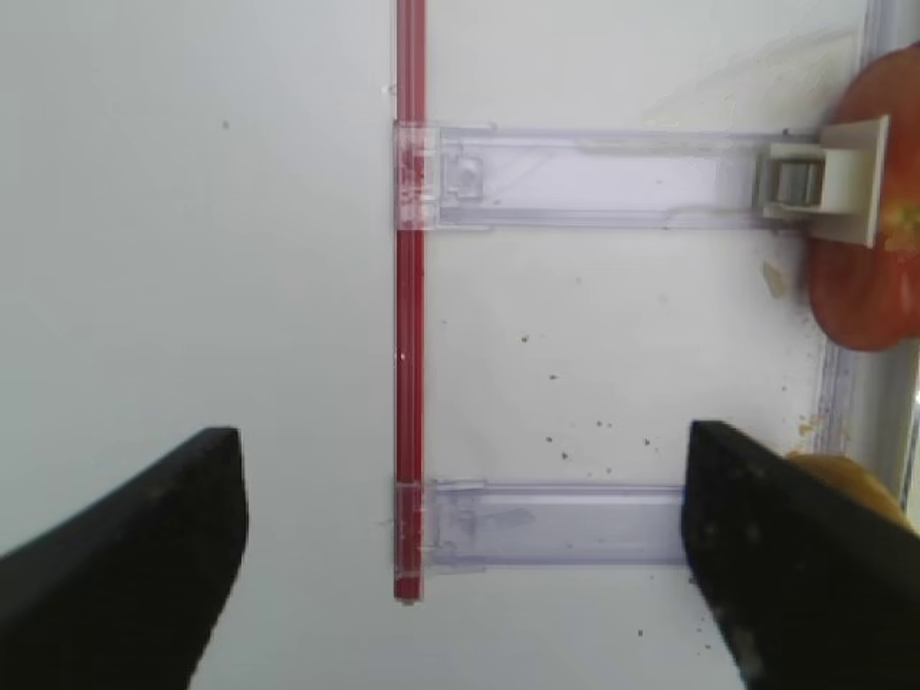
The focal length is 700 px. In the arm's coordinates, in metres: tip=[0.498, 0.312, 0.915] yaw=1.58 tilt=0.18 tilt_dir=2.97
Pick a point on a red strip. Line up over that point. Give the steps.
Red strip: at (411, 288)
Going straight down, the gripper lands at: (447, 306)
Offset right in the picture ≈ -0.013 m
Offset up in the picture ≈ 0.007 m
Picture right, in the arm's axes = (cos(yaw), sin(yaw)) = (cos(1.58), sin(1.58)) = (-0.009, 1.000)
Picture up, in the arm's axes = (-sin(yaw), cos(yaw)) = (-1.000, -0.009)
Move = offset right × picture right + offset up × picture up = -0.013 × (-0.009, 1.000) + 0.007 × (-1.000, -0.009) = (-0.007, -0.013) m
New position = tip + move = (0.498, 0.312) + (-0.007, -0.013) = (0.491, 0.299) m
Length of the move = √((-0.007)² + (-0.013)²) = 0.015 m
Lined up already (within 0.02 m)? 0.015 < 0.02, so yes
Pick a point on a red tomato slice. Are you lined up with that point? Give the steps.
Red tomato slice: at (870, 272)
Going straight down, the gripper lands at: (447, 306)
Offset right in the picture ≈ 0.130 m
Offset up in the picture ≈ 0.019 m
Picture right, in the arm's axes = (cos(yaw), sin(yaw)) = (cos(1.58), sin(1.58)) = (-0.009, 1.000)
Picture up, in the arm's axes = (-sin(yaw), cos(yaw)) = (-1.000, -0.009)
Move = offset right × picture right + offset up × picture up = 0.130 × (-0.009, 1.000) + 0.019 × (-1.000, -0.009) = (-0.020, 0.130) m
New position = tip + move = (0.498, 0.312) + (-0.020, 0.130) = (0.478, 0.442) m
Length of the move = √((-0.020)² + 0.130²) = 0.132 m
Lined up (within 0.02 m)? 0.132 ≥ 0.02, so no
